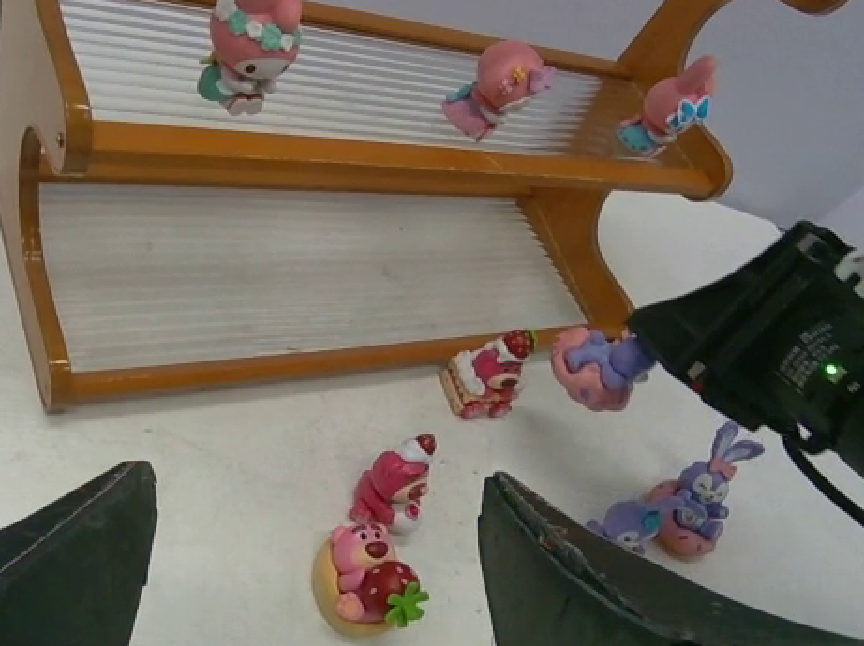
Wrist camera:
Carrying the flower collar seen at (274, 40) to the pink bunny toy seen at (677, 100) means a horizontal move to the right in the frame.
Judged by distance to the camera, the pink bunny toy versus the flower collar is farther.
